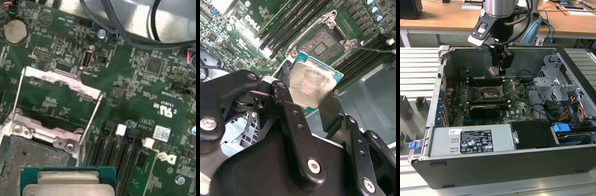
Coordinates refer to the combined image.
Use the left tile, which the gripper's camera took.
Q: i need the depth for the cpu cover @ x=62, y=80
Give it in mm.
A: 289 mm, roughly.
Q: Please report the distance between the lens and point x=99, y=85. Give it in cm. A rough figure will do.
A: Around 29 cm.
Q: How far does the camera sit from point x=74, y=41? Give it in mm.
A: Depth: 292 mm.
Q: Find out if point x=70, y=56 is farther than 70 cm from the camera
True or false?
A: false
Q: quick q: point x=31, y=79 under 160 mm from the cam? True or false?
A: false
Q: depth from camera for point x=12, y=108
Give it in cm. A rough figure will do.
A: Somewhere near 28 cm.
